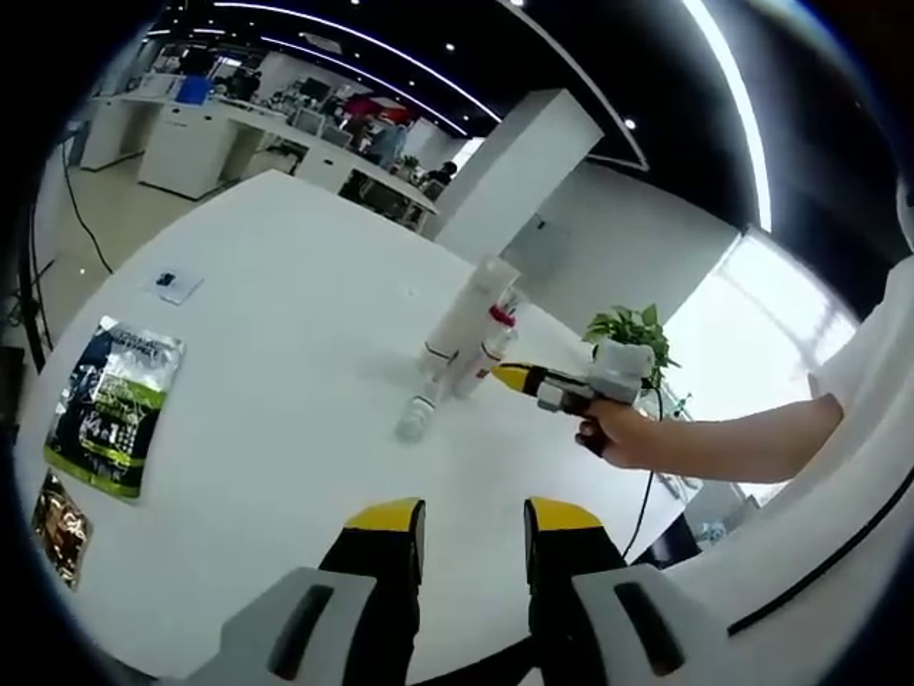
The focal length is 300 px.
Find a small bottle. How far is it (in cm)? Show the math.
Position in the image: (487, 356)
Opposite edges: (465, 396), (507, 315)
Apparent size = √((507 − 465)² + (396 − 315)²) = 91 px
Real size ≈ 12.9 cm
Distance from the camera = focal length × real size / apparent size = 300 × 12.9 / 91 = 42.5 cm
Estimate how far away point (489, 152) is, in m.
2.413
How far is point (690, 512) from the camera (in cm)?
162.9
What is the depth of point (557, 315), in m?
3.014
